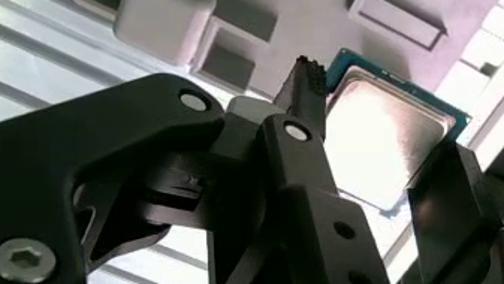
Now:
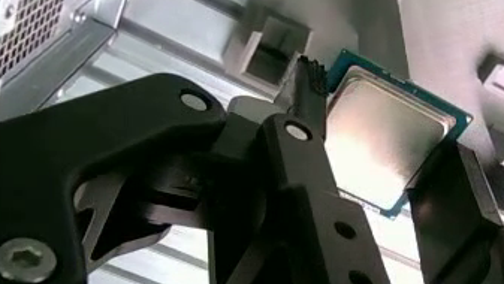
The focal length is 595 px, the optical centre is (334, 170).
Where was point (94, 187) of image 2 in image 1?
on the gripper
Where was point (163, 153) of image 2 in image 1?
on the gripper
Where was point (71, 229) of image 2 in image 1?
on the gripper
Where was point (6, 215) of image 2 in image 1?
on the gripper
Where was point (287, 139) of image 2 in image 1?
on the gripper
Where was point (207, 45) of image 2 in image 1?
out of view
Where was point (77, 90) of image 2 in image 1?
out of view
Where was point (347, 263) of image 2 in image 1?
on the gripper
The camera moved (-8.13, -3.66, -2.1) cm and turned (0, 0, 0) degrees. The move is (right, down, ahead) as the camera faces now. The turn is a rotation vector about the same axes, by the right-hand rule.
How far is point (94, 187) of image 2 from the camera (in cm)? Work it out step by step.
Same point in image 1: it moves with the camera, so can't triangulate
Depth ≈ 8.8 cm
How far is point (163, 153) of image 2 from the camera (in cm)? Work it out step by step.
Same point in image 1: it moves with the camera, so can't triangulate
Depth ≈ 10.1 cm
